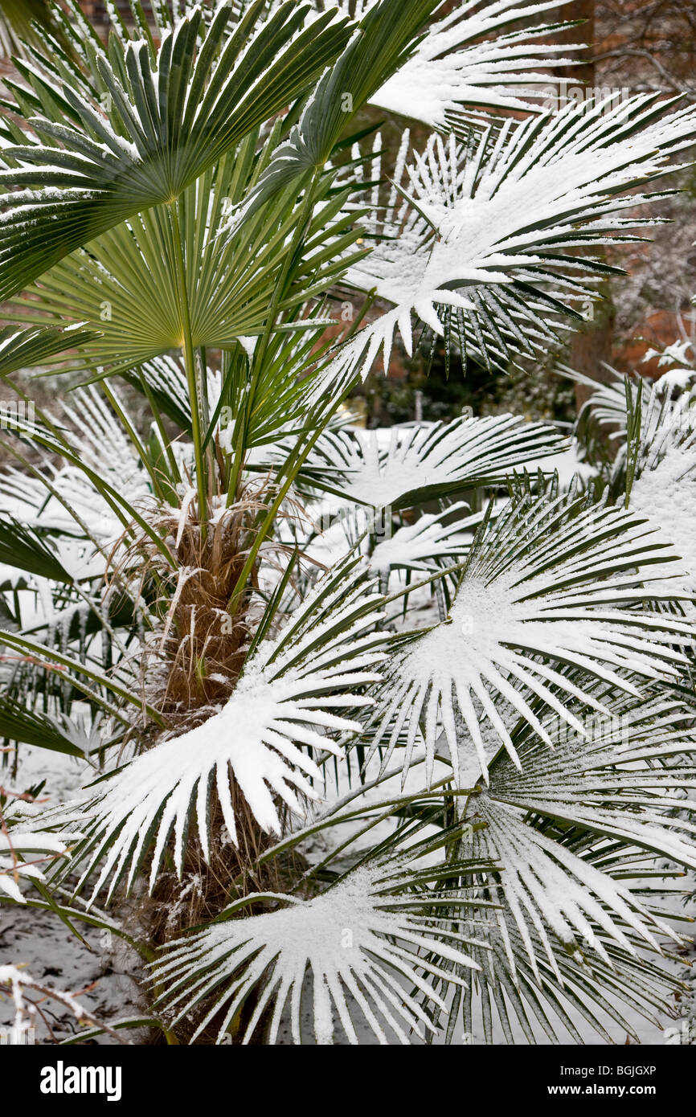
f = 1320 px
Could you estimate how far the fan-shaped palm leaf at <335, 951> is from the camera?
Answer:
2.29 metres.
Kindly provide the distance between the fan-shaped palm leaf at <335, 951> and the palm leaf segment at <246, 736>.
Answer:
0.45 metres.
